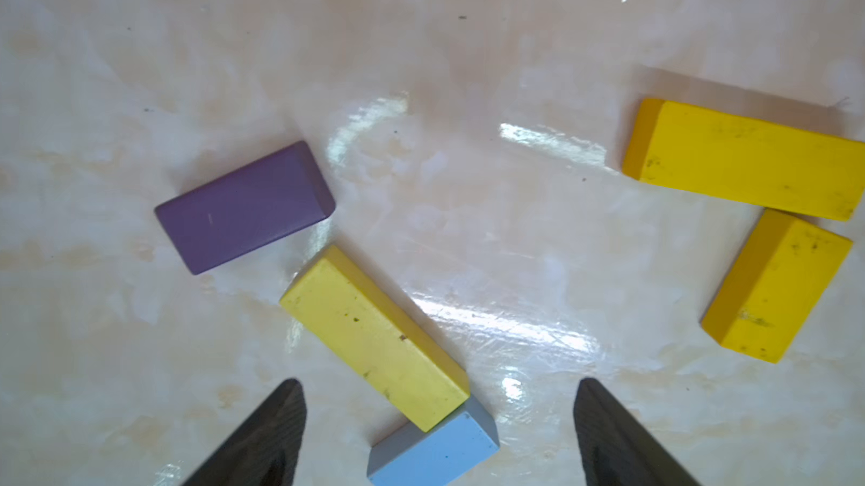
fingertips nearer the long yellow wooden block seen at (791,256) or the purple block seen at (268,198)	purple block
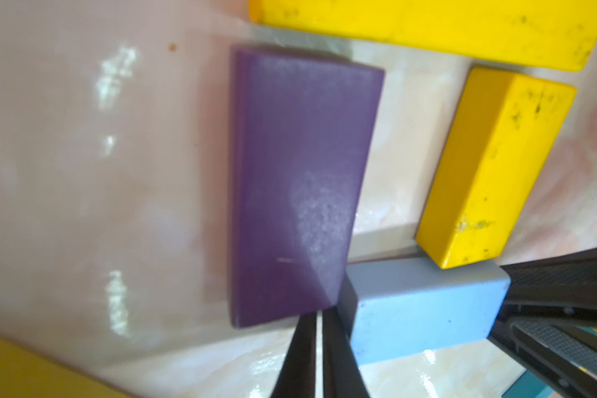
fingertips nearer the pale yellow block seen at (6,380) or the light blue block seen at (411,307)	light blue block
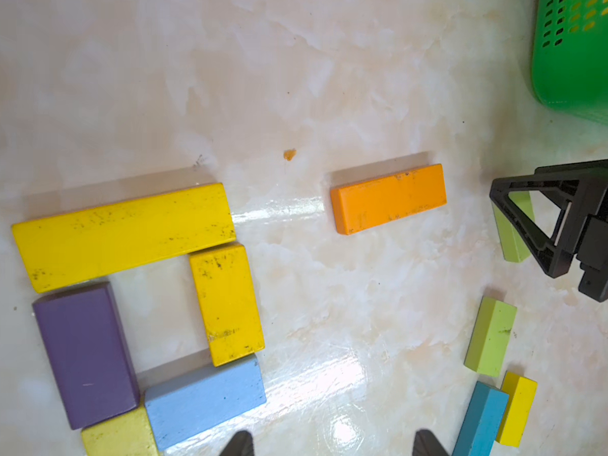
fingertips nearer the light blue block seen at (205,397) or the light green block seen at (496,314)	light blue block
